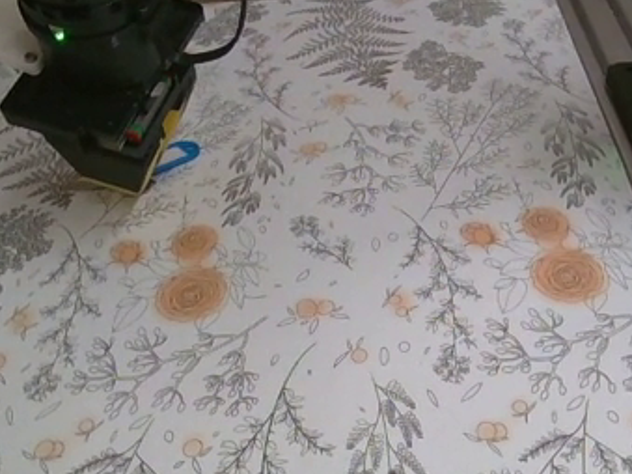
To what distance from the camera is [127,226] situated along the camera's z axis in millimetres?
449

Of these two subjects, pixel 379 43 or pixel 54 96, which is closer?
pixel 54 96

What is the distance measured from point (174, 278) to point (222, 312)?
0.135ft

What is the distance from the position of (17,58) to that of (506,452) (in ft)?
0.98

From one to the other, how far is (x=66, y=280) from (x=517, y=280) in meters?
0.25

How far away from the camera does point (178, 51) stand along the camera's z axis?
1.289ft

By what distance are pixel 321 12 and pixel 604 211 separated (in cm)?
31.9

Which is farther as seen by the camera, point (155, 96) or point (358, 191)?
point (358, 191)

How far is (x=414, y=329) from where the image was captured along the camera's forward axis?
1.193 feet

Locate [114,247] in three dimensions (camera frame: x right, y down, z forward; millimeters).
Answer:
(-117, 7, 436)

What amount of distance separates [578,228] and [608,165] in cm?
6.3

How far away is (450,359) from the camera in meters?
0.35

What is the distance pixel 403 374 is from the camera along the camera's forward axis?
0.34 meters

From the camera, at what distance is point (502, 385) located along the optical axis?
332 mm

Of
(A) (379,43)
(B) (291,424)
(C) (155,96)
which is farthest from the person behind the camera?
(A) (379,43)

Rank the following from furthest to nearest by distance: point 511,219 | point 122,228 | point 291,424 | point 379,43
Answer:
1. point 379,43
2. point 122,228
3. point 511,219
4. point 291,424

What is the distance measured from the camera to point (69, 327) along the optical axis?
0.39 metres

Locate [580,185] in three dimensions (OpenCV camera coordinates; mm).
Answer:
(159, -31, 427)

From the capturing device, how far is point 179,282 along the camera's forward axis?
0.41 m

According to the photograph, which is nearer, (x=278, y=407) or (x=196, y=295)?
(x=278, y=407)

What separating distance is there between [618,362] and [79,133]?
0.28 m

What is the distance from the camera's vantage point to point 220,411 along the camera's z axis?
1.121ft

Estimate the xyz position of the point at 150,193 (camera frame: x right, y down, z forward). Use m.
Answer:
(-0.103, -0.027, 0.470)
